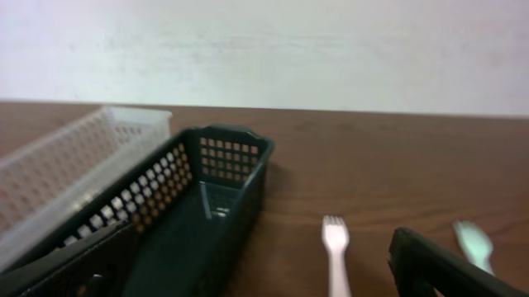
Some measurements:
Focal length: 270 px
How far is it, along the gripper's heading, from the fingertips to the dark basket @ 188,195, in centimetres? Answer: 22.9 cm
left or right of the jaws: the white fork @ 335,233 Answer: right
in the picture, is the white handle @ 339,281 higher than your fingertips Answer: no
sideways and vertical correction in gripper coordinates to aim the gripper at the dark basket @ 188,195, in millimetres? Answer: left by 101 mm and down by 137 mm
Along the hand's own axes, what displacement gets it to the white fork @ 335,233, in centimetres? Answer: right by 8.1 cm, down by 14.2 cm and forward by 16.1 cm
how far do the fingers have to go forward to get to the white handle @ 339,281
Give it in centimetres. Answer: 10.8 cm
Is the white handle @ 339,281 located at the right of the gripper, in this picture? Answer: yes
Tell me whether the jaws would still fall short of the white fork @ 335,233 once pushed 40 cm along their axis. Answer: no
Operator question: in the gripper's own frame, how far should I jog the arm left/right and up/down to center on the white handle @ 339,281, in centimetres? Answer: right by 7.3 cm and down by 15.2 cm
